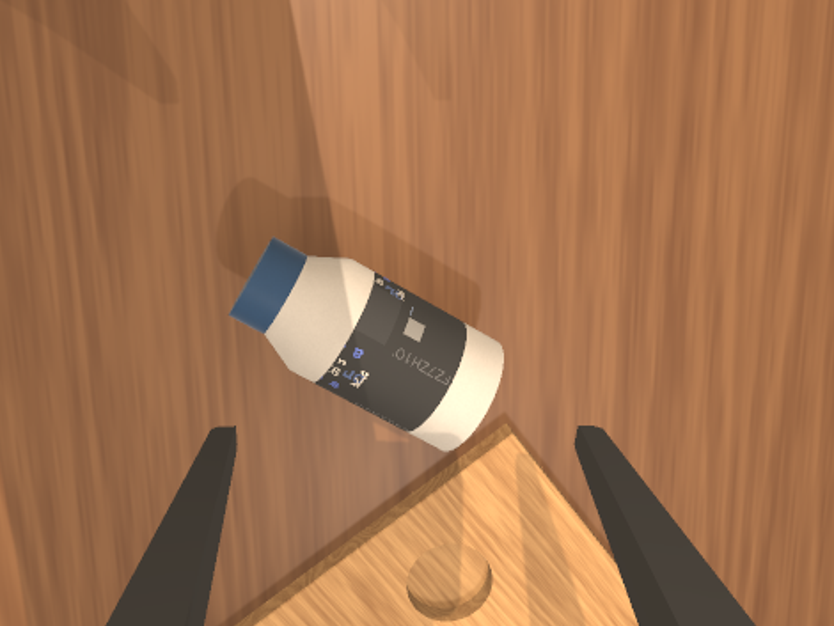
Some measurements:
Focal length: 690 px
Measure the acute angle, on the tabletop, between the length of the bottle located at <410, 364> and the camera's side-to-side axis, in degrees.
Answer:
~32 deg
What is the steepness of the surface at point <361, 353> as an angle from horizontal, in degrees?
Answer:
~1 deg
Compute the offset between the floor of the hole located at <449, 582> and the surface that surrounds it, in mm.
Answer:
~8 millimetres
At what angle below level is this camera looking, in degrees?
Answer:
~72 deg
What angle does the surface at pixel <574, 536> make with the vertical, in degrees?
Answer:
~90 deg
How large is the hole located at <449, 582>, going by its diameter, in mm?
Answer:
~34 millimetres
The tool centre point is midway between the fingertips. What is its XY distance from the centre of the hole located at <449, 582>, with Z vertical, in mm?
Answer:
~114 millimetres
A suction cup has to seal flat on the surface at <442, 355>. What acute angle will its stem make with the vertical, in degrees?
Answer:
~33 deg
